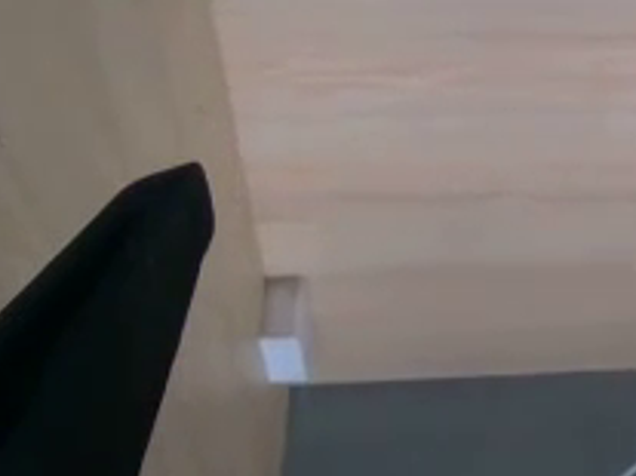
Query: At what distance from the camera does the surface at x=440, y=317 appear, in cm? Just the number.
Result: 116.2
Query: The surface at x=345, y=320 closer than the surface at x=336, y=167?
Result: nope
Query: Which is closest to the camera between the surface at x=588, y=225 and the surface at x=10, y=185?
Result: surface at x=10, y=185
Query: distance from camera to the surface at x=293, y=170, in cm? Just the number.
Result: 100.2
Query: I'd like the distance from the camera to the surface at x=305, y=23. Give it in cm. Just the number.
Result: 87.7
Query: I'm wondering how far the surface at x=336, y=167 is from the surface at x=588, y=225. Give it in cm. Just the number.
Result: 27.0
